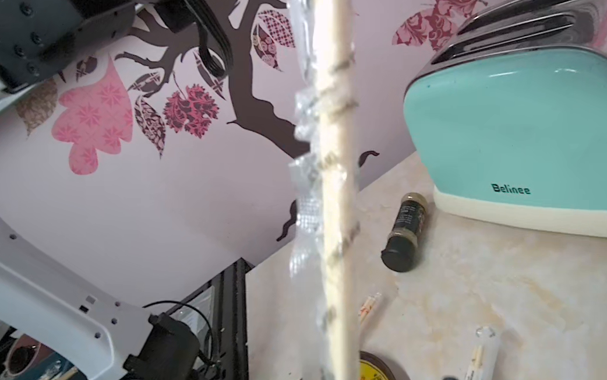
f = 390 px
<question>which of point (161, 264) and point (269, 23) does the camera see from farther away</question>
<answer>Point (161, 264)</answer>
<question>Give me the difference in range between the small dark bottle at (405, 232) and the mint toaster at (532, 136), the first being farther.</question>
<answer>15.4 centimetres</answer>
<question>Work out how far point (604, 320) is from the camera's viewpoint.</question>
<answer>31.3 centimetres</answer>
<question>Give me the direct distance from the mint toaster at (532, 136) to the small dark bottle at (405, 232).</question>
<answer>20.1 centimetres</answer>
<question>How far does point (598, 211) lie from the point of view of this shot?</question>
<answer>34.1 centimetres</answer>
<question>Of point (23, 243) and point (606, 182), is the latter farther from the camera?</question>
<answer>Nope</answer>
